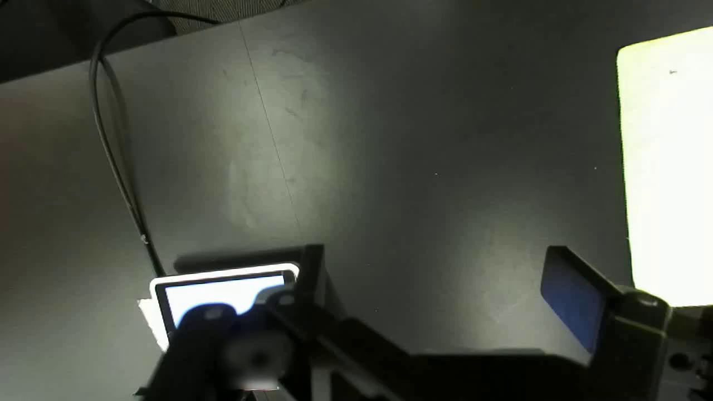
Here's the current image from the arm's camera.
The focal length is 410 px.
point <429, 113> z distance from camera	19.0in
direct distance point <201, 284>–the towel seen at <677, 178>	25.4in
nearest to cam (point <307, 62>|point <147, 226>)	point <307, 62>
